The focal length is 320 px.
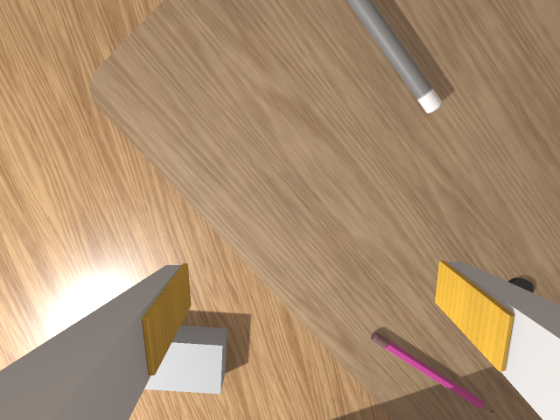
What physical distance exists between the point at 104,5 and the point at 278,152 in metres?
0.15

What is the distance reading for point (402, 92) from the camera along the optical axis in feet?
0.73

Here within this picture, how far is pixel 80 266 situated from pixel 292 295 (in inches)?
6.56

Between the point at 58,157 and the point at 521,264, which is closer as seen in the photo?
the point at 58,157

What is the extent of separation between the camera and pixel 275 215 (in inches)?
9.54

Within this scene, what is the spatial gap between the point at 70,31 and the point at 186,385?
0.27m

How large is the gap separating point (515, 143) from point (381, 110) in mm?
100

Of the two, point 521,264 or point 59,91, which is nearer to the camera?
point 59,91

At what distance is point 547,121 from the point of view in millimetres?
227

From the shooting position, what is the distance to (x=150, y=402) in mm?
282

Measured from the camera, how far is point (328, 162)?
0.23 m

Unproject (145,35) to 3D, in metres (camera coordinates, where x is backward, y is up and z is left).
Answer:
(-0.213, 0.115, 0.088)

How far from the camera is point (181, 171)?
23.4cm

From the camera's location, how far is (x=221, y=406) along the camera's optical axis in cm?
28.4

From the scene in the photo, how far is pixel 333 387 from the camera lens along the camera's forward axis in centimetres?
28.0

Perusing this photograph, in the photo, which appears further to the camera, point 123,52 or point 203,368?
point 203,368

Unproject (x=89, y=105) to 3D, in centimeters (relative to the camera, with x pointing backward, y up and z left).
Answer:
(-22.4, 7.2, 13.1)

